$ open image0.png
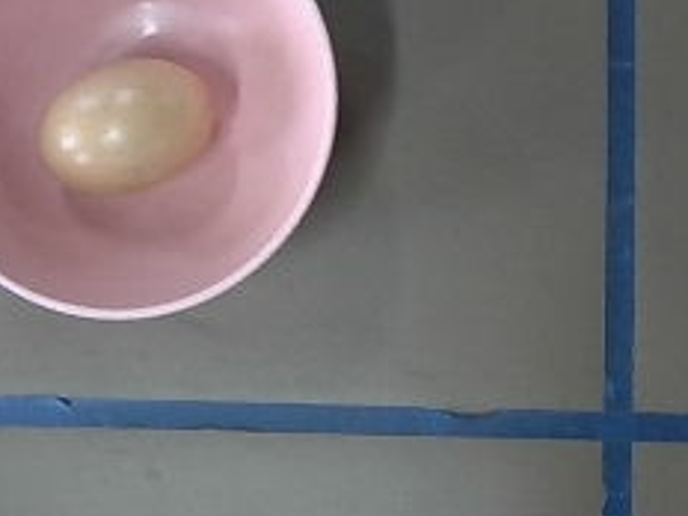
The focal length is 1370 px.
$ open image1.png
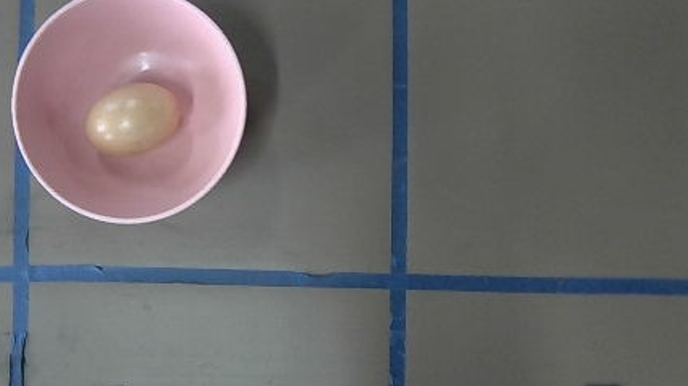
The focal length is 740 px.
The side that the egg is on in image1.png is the left.
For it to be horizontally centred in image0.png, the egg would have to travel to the right.
